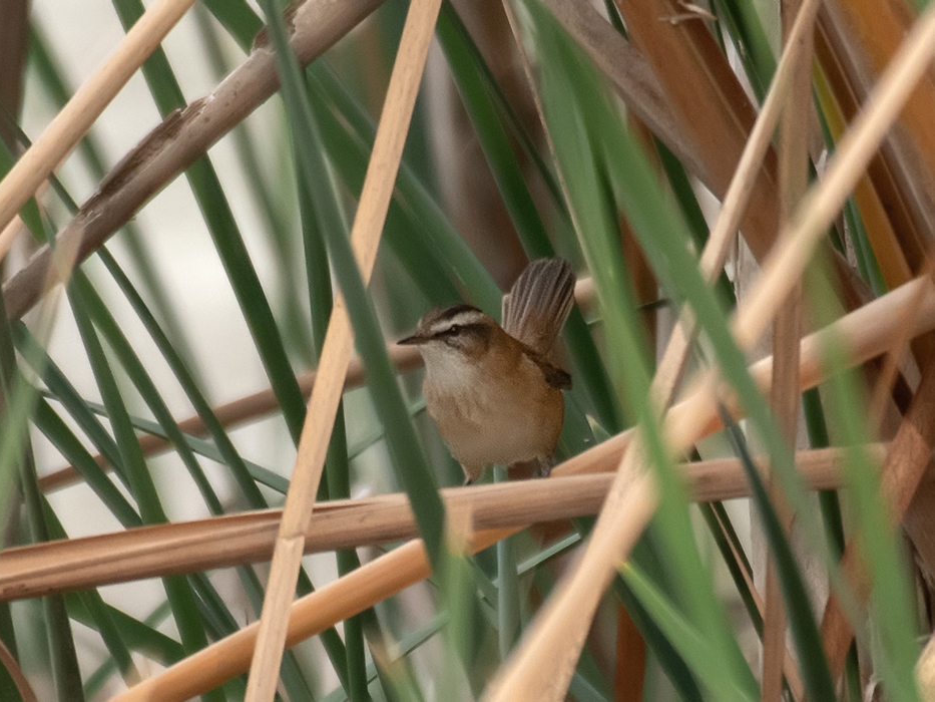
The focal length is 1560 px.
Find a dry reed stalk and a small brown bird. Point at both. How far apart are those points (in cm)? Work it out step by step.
Dry reed stalk: at (267, 403), depth ≈ 65.6 cm
Small brown bird: at (499, 373), depth ≈ 72.4 cm
Offset in the image plane ≈ 10.2 cm
Depth offset = 72.4 − 65.6 = 6.8 cm
Straight-line distance = √(offset in the image plane² + depth offset²) = √(10.2² + 6.8²) = 12.3 cm
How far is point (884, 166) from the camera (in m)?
0.494
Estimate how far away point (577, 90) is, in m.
0.381
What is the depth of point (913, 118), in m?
0.449
